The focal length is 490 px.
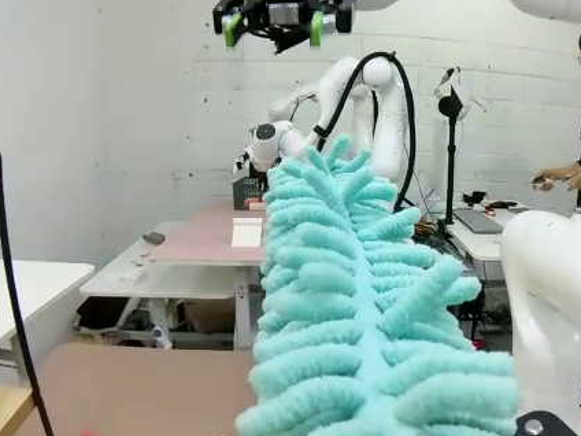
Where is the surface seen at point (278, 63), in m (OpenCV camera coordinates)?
(-0.090, -1.019, 3.168)

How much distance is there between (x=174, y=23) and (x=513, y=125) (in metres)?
2.434

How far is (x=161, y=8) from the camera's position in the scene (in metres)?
3.086

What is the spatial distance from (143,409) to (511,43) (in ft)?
11.067

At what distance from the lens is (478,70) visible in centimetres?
313.8

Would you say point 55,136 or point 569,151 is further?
point 569,151

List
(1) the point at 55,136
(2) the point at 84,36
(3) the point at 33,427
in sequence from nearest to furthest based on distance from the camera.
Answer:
1. (3) the point at 33,427
2. (1) the point at 55,136
3. (2) the point at 84,36

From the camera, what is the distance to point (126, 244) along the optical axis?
340.7 cm

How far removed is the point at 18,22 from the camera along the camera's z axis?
6.551 feet

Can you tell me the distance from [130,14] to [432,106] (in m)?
2.147

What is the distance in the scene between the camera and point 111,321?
2.549 metres

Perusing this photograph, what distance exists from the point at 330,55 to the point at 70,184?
1.816 m

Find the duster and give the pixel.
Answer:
(354, 346)

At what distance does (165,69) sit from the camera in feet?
10.408

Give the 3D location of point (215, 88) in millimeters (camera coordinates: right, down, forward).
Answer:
(-506, -862, 3205)

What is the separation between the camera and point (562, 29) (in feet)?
10.007

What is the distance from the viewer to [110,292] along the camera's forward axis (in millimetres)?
1680

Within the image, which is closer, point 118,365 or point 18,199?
point 118,365
